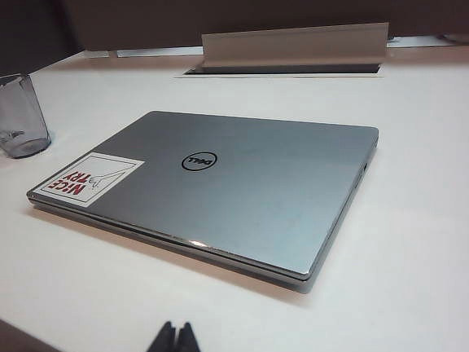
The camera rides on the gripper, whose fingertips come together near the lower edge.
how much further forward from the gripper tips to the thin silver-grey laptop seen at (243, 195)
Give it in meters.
0.227 m along the approach axis.

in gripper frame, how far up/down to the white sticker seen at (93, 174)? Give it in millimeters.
It's 120 mm down in the gripper's frame.

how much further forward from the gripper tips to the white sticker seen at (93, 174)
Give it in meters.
0.305 m along the approach axis.

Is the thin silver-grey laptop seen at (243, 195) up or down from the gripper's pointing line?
Go down.

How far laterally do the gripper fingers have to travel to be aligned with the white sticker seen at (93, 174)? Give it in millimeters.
Just about 133 mm to the left.

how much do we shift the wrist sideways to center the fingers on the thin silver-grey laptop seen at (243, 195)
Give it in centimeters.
About 3.2 cm to the right, I think.

